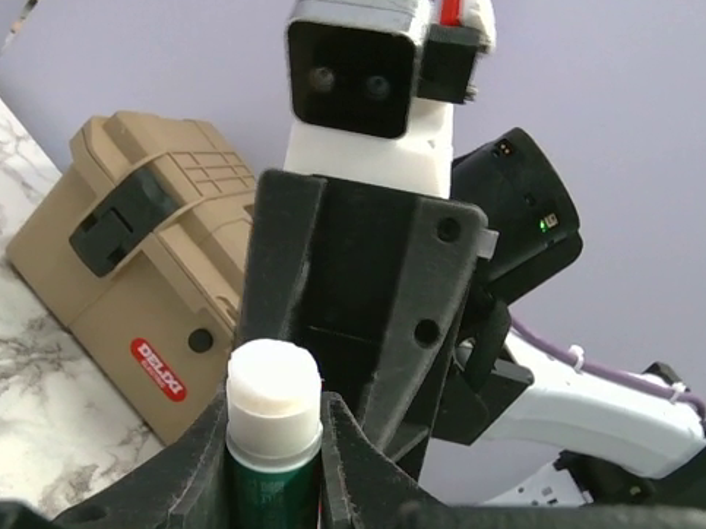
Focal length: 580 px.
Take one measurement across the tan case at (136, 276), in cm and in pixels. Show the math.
Real size ≈ 27.1 cm
Edge pixels: (72, 331), (253, 177)
Apparent size = √((253 - 72)² + (331 - 177)²) = 238 px
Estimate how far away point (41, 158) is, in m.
0.77
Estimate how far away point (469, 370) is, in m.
0.30
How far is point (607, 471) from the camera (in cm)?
44.8
